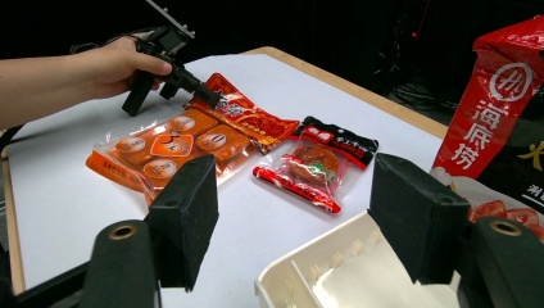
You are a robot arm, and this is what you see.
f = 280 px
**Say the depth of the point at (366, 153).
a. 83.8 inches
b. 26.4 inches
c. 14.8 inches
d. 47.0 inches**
c

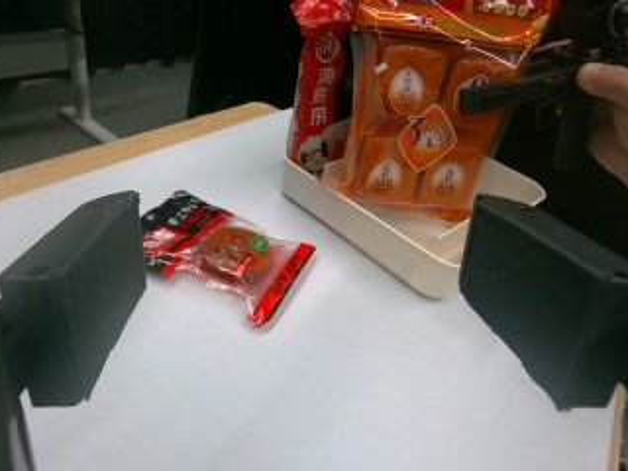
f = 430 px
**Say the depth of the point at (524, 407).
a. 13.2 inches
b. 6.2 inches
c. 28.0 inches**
a

